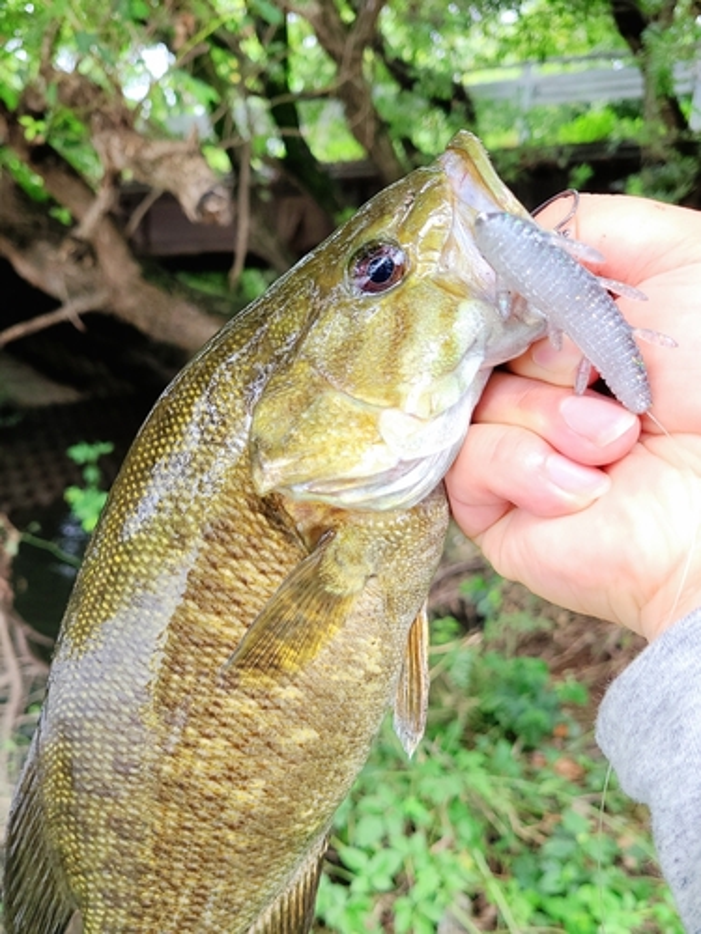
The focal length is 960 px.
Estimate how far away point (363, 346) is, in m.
0.28
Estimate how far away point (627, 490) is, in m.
0.28
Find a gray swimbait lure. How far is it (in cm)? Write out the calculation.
Pixel: (569, 301)
Edges: (485, 213), (651, 404)
Apparent size = sqrt((651 - 485)^2 + (404 - 213)^2) = 253 px
Actual size ≈ 6.5 cm
Distance from the camera = focal length * actual size / apparent size = 960 * 6.5 / 253 = 24.7 cm
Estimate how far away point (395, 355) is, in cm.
27.9
